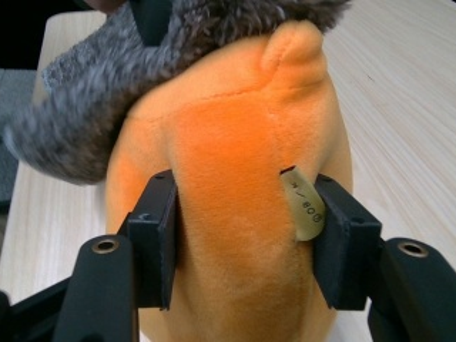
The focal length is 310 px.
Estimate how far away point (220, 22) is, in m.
0.098
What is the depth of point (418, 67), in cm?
35.0
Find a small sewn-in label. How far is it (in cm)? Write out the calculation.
Location: (307, 204)
Edges: (296, 167), (314, 237)
Size in the image = √((314 − 296)² + (237 − 167)²) = 72 px
True size ≈ 1.9 cm
Distance from the camera = focal length × true size / size in the image = 310 × 1.9 / 72 = 8.2 cm
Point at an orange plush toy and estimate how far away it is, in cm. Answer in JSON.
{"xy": [208, 104], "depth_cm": 9.6}
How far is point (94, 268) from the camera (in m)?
0.058
